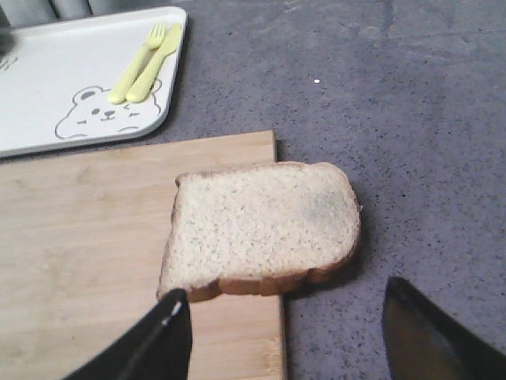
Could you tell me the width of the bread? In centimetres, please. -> ~13.5 centimeters
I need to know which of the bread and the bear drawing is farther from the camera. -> the bear drawing
